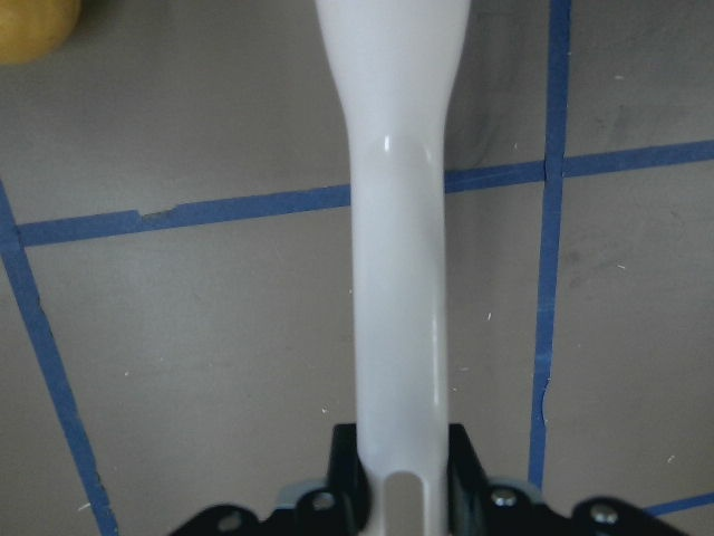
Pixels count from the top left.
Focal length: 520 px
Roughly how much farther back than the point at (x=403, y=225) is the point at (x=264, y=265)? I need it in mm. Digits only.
109
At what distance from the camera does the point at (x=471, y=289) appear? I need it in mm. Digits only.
261
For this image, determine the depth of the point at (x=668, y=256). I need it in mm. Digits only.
272
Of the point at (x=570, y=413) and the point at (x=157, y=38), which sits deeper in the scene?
point at (x=570, y=413)
